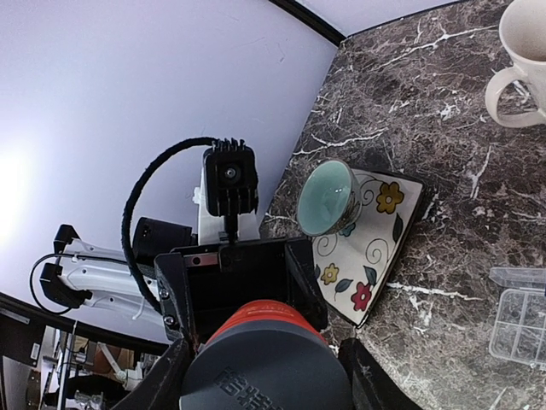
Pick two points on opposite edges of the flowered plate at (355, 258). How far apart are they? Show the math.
True size ≈ 20.4 cm
Opposite edges: (330, 304), (388, 174)
Size in the image = √((388 − 330)² + (304 − 174)²) = 142 px
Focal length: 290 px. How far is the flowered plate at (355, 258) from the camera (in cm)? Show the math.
Distance = focal length × true size / size in the image = 290 × 20.4 / 142 = 41.7 cm
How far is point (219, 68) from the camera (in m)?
0.650
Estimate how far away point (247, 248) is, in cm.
21.5
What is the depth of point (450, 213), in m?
0.305
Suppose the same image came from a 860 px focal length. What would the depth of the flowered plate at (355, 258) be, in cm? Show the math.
Distance = focal length × true size / size in the image = 860 × 20.4 / 142 = 123.5 cm
